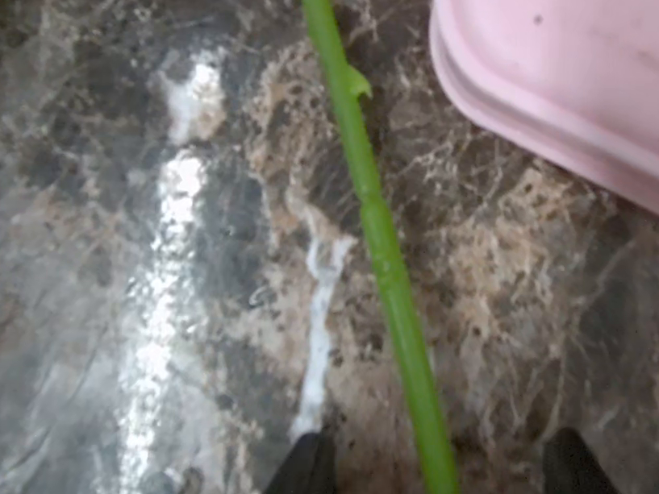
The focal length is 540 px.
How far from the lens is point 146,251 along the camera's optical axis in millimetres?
110

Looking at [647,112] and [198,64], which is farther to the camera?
[198,64]

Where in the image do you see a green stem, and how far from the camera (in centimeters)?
[328, 40], 10.1 centimeters

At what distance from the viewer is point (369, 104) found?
103mm

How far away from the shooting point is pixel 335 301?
106 mm

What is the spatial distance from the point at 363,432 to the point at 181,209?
0.05 m

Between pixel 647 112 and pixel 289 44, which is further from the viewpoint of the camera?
pixel 289 44

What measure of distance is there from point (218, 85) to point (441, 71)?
0.141 feet

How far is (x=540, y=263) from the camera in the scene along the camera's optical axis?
100mm

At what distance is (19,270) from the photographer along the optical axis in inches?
4.47

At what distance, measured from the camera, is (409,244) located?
0.339ft

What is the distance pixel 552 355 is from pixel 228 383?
0.06m

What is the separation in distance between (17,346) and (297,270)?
0.169 ft

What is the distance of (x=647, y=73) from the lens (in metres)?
0.07

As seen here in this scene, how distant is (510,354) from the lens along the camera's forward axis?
0.10m

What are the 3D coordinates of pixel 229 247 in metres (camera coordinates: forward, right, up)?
(0.108, -0.018, 0.001)

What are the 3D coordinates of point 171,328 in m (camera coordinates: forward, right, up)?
(0.110, -0.028, -0.013)
